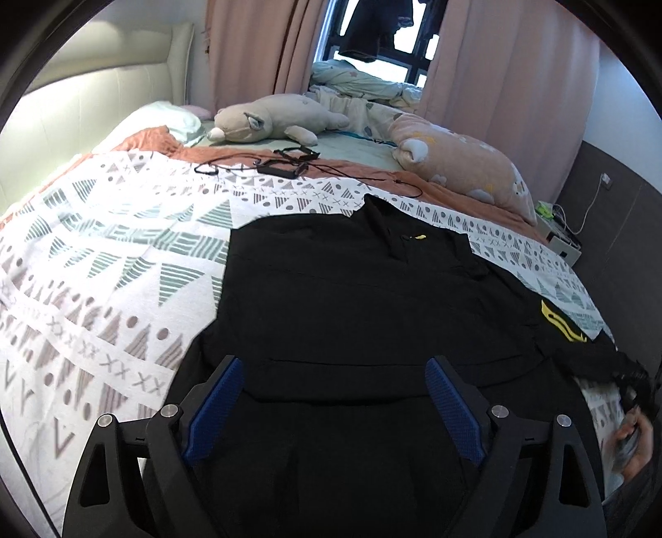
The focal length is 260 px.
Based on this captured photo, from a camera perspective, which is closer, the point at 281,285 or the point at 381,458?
the point at 381,458

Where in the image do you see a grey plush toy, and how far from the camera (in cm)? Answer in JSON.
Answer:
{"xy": [272, 118], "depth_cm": 76.8}

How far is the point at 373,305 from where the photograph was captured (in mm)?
296

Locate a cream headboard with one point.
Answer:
(83, 103)

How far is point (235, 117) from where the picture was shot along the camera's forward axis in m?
0.697

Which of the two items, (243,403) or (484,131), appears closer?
(243,403)

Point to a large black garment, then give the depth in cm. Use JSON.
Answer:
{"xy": [352, 289], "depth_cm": 30.6}

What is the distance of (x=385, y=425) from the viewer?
19.9cm

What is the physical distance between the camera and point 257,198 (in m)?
0.463

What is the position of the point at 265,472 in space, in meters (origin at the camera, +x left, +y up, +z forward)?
(0.050, -0.139, 0.151)

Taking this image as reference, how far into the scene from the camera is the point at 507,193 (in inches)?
29.55

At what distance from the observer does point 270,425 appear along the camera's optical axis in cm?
18.3

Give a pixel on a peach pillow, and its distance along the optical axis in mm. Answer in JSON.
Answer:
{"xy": [463, 165], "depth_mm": 729}

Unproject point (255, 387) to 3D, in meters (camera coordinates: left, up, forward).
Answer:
(0.066, -0.085, 0.202)

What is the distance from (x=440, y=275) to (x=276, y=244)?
0.245 metres

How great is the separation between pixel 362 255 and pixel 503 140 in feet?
4.757

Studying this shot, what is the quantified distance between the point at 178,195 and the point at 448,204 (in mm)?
677

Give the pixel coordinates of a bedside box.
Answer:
(562, 240)

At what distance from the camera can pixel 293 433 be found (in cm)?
18.2

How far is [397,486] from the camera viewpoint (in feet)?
0.511

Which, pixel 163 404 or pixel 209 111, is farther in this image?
pixel 209 111

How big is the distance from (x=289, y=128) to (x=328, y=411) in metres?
0.954
